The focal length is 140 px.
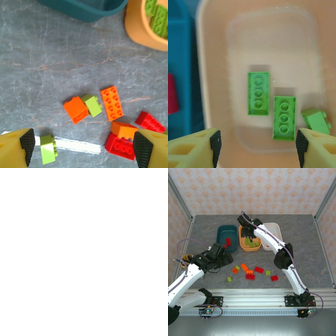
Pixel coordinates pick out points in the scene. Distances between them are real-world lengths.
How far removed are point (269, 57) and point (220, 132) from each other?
0.145 meters

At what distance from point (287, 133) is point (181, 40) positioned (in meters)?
0.224

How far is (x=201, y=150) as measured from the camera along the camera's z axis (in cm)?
6.6

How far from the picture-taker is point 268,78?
197 millimetres

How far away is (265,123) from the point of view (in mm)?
209

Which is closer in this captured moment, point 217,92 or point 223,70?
point 217,92

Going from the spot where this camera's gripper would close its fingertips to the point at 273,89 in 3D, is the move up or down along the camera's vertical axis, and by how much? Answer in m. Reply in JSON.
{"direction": "up", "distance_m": 0.026}

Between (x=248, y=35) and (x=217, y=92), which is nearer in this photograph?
(x=217, y=92)

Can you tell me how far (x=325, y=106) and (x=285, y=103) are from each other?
0.056 meters

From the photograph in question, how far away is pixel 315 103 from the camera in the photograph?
0.643 feet

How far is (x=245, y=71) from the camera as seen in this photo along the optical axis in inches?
8.42

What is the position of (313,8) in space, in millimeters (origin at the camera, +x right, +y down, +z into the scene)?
(85, -104, 183)

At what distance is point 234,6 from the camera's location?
191 mm

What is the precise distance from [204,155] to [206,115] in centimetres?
9.4

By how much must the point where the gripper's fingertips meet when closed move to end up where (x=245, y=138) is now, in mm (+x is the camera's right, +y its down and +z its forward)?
(-14, 50, 119)

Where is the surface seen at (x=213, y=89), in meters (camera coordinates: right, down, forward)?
(-0.047, 0.007, 0.172)

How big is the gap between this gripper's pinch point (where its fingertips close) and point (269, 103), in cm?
10.6

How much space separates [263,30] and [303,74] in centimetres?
9.0

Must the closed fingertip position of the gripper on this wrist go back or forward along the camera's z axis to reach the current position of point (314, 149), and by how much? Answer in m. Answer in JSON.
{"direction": "back", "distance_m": 0.028}

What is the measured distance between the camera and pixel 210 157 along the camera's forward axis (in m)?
0.076

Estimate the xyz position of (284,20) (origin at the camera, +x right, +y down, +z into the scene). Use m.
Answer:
(0.049, -0.096, 0.204)

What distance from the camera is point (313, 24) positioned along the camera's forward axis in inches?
7.64

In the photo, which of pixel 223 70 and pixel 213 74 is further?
pixel 223 70

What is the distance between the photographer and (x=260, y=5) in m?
0.199

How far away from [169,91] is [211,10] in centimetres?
13.7
